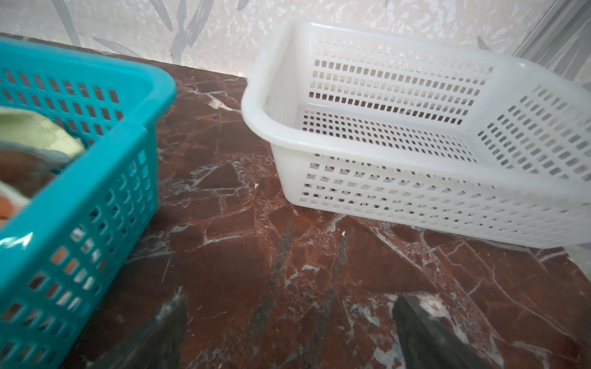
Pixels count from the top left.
Seen from the wrist camera, is moving the teal basket at (x=48, y=303) toward the white plastic basket at (x=468, y=127) a move to the right or to the left?
[a] left [b] right
b
After the gripper moves 500mm in its pointing direction, are the fingertips beyond the point level with the white plastic basket at (x=468, y=127)?
[a] No [b] Yes
b
relative to the white plastic basket at (x=468, y=127), is the teal basket at (x=48, y=303) down or up in the photo
[a] up [b] down
b
Along the camera's depth axis, is the teal basket at (x=48, y=303) farther or closer than the white plastic basket at (x=468, y=127)?
[a] closer [b] farther
a
